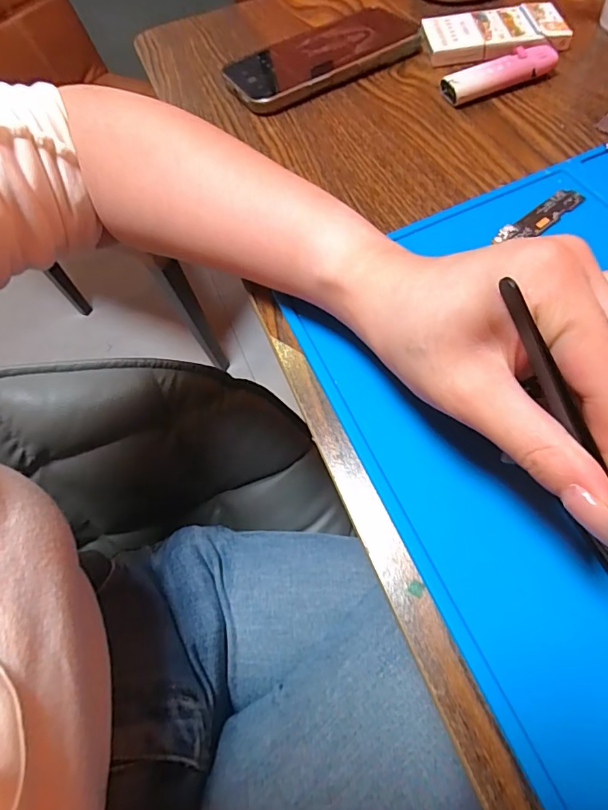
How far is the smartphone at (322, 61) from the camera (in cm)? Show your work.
Edge pixels: (235, 96), (414, 20)
Real size across the view: about 15.1 cm
Apparent size = sqrt((414 - 235)^2 + (96 - 20)^2) = 194 px
Focal length: about 460 px
Depth = focal length * real size / apparent size = 460 * 15.1 / 194 = 35.8 cm
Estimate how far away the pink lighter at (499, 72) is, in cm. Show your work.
Edge pixels: (442, 95), (558, 53)
Real size across the view: about 8.7 cm
Apparent size = sqrt((558 - 442)^2 + (95 - 53)^2) = 123 px
Depth = focal length * real size / apparent size = 460 * 8.7 / 123 = 32.5 cm
